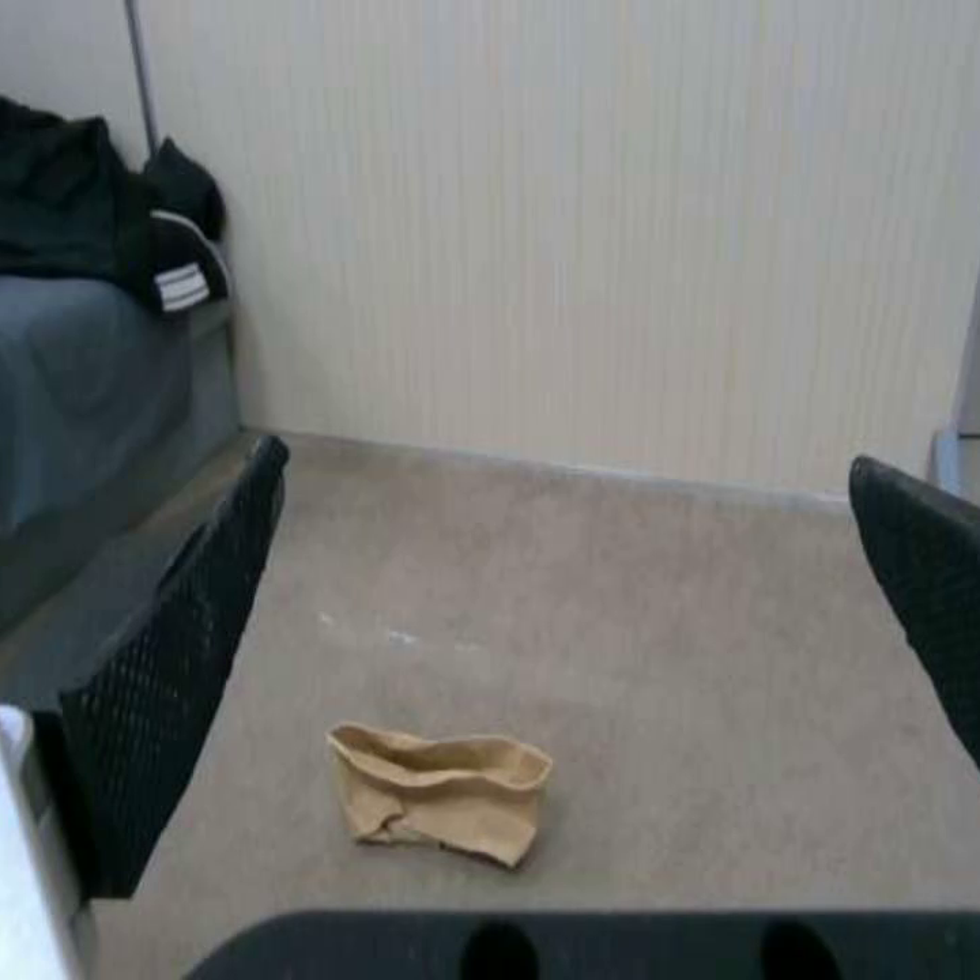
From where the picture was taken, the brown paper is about 593 millimeters away.
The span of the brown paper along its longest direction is 185 millimeters.
